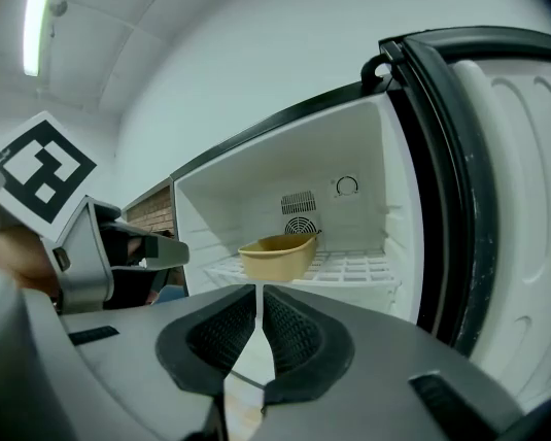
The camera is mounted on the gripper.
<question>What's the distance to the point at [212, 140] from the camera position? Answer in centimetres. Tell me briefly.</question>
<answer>From where the picture was taken, the point at [212, 140] is about 61.4 centimetres away.</answer>
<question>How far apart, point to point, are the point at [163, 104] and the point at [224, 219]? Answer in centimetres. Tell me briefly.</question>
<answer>The distance from the point at [163, 104] to the point at [224, 219] is 121.4 centimetres.</answer>
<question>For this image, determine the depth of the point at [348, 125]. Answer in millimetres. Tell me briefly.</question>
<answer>Looking through the camera, the point at [348, 125] is about 155 millimetres away.</answer>
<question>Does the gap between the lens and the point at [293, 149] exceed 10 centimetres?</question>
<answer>Yes.</answer>
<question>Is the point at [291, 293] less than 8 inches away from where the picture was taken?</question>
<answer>Yes.</answer>
